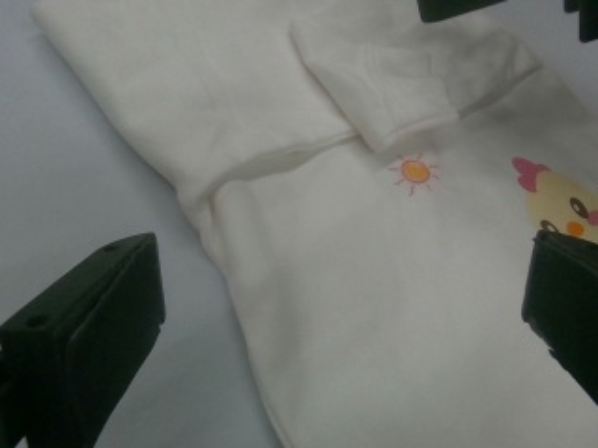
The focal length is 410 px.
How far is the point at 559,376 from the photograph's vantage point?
15.7cm

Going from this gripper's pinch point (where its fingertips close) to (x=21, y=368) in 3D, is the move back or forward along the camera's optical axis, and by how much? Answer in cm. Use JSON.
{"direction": "back", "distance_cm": 5.4}

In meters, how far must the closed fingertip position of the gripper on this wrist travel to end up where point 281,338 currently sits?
0.043

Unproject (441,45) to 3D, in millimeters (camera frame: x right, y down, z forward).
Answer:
(85, -106, 239)

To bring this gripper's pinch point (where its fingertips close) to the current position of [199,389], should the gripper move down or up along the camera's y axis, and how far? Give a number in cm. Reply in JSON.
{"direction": "down", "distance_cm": 4.4}

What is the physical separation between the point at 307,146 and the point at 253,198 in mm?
39

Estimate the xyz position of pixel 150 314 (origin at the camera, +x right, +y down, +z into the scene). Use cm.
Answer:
(-3.3, 2.0, 9.0)

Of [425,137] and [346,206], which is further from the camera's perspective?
[425,137]

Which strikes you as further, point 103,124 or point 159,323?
point 103,124

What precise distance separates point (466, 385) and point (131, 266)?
12.5 centimetres

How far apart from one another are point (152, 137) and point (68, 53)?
61mm

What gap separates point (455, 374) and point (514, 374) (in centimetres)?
2.6

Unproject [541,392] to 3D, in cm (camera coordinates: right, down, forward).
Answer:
(9.2, 6.4, 15.1)

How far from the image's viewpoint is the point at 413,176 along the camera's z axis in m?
0.195

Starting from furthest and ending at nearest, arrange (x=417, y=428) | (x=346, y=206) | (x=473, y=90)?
(x=473, y=90)
(x=346, y=206)
(x=417, y=428)

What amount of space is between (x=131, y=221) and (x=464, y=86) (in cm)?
20.1

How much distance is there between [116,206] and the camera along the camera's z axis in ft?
0.500

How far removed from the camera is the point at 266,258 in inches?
5.86

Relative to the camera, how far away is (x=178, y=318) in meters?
0.136

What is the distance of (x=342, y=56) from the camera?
228 mm

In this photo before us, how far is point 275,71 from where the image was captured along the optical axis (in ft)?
0.662

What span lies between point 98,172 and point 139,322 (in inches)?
3.77

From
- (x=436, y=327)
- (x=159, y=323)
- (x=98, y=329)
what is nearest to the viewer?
(x=98, y=329)

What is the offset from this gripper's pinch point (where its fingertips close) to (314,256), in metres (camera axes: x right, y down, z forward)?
(-0.005, 0.005, 0.044)

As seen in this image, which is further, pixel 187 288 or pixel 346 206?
pixel 346 206

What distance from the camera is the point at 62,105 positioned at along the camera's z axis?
0.171 metres

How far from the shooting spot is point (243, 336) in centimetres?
13.4
